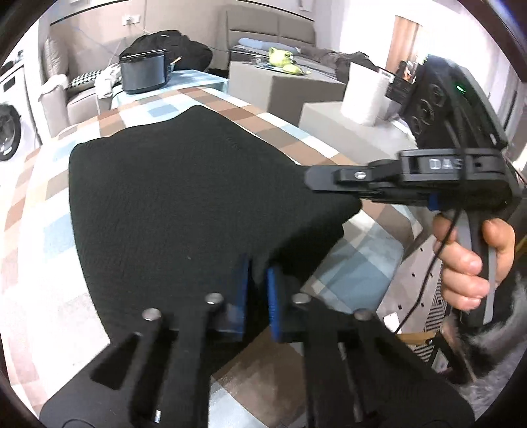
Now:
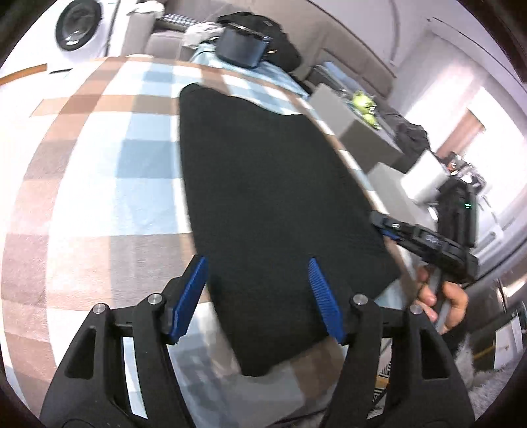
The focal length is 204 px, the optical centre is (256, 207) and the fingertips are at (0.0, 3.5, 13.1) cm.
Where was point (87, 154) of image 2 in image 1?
[28, 253]
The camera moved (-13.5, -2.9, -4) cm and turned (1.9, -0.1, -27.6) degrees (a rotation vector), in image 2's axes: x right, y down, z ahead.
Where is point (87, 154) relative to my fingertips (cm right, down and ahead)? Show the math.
In image 1: (28, 253)
Lens distortion: too large to triangulate
Estimated depth ≈ 19.1 cm
Right of the camera ≈ -22.3 cm
Down from the camera ≈ -7.0 cm
Offset = (right, down, depth) − fingertips = (-22.3, -7.0, 19.1) − (0.0, 3.5, 13.1) = (-22.3, -10.5, 6.0) cm
Between the fingers? no
